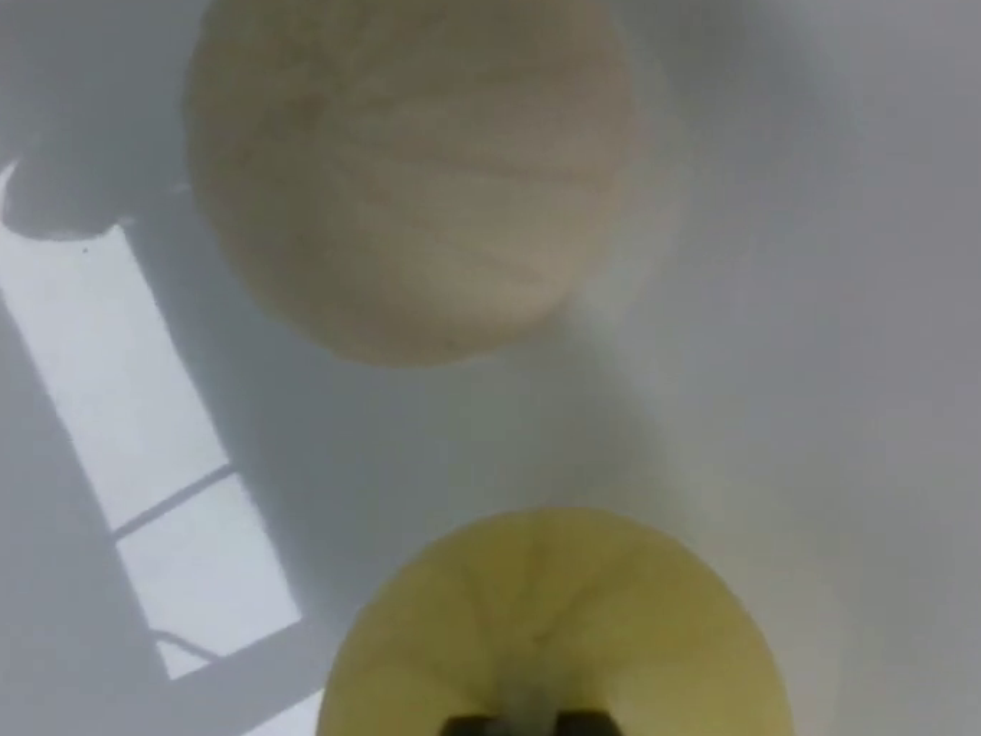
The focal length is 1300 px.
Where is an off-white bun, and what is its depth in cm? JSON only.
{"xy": [412, 87], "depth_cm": 13.1}
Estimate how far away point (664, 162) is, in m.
0.161
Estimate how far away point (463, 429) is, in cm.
17.3
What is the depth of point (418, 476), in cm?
17.6
